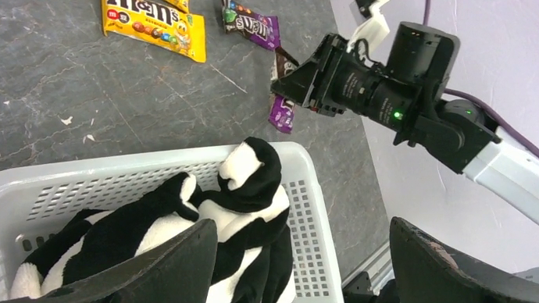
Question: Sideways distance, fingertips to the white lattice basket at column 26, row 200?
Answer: Left: 19.7 cm.

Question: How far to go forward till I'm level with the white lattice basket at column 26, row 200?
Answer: 6.3 cm.

